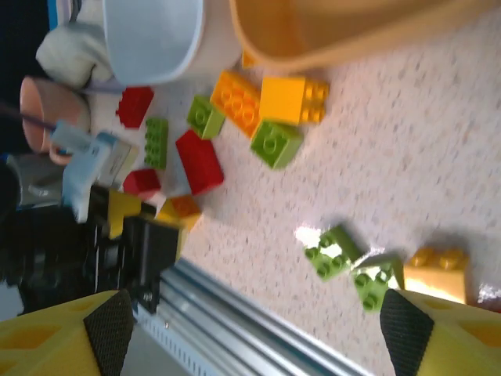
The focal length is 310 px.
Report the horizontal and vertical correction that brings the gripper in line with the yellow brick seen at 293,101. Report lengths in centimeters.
Right: 3 centimetres; up: 3 centimetres

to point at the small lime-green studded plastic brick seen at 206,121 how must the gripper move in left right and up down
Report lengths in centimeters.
Left: 5 centimetres; up: 0 centimetres

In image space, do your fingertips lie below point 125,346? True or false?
False

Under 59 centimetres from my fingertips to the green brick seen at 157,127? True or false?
True

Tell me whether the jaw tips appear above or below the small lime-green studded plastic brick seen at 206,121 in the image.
Below

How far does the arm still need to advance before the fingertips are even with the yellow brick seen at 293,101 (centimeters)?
16 centimetres

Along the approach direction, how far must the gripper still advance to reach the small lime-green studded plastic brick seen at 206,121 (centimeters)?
23 centimetres

